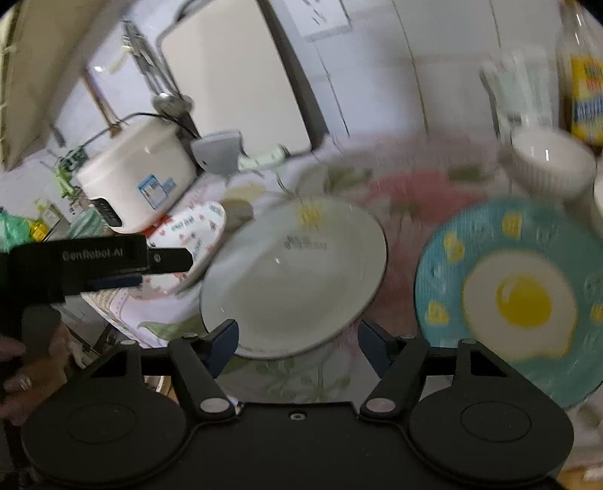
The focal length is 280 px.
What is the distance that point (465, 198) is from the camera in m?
0.286

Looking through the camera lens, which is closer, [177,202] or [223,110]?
[223,110]

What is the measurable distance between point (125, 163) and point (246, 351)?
466 millimetres

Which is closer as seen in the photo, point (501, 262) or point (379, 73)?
point (501, 262)

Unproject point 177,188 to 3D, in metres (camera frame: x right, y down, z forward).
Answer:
(-0.272, -0.168, 0.589)

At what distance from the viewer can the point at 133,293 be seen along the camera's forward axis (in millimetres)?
434

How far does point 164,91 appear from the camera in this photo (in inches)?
20.43

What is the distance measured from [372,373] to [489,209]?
0.626ft

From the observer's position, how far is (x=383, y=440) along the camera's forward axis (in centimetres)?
4.7

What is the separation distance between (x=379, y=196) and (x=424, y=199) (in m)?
0.060

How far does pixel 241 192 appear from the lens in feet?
1.651

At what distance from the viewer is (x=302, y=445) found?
0.047m

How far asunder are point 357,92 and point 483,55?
0.234 meters

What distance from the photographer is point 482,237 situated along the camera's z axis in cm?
22.7

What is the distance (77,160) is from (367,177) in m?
1.206

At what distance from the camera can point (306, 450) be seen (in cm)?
4.5

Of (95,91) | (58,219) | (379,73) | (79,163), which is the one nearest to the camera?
(379,73)

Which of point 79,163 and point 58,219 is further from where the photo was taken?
point 58,219

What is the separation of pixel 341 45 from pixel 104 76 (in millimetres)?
700

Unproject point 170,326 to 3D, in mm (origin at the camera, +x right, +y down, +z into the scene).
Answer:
(-166, 85, 340)

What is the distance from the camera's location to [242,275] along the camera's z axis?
0.338m

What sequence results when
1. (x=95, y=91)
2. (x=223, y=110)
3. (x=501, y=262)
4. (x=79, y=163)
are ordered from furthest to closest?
(x=79, y=163)
(x=95, y=91)
(x=223, y=110)
(x=501, y=262)

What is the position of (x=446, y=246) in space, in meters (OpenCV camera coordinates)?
(0.134, -0.014, 0.228)
